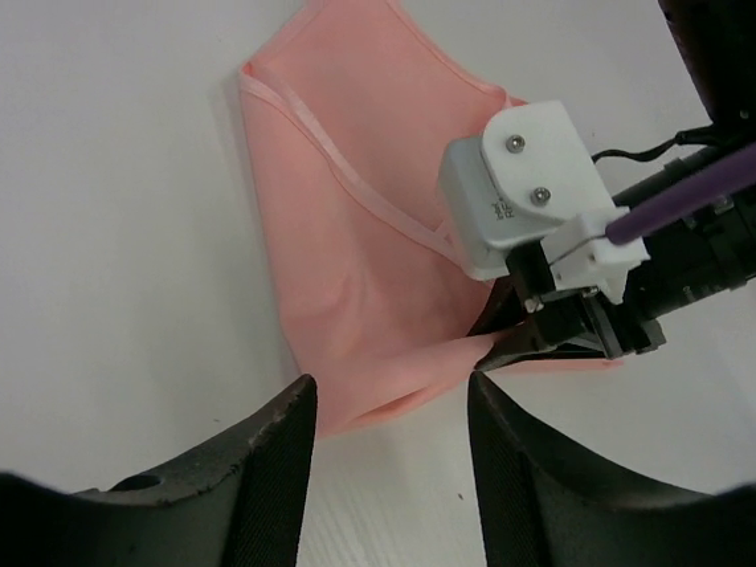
- How big is the sideways gap from the hand to the pink cloth located at [354, 102], and which way? (in inches) No need to be exact. Format: JSON Positive means right.
- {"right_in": -1}
- What advance is still needed to bring the fingertips level with the pink cloth located at [354, 102]? (in inches) No need to be exact. Format: JSON
- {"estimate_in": 11}
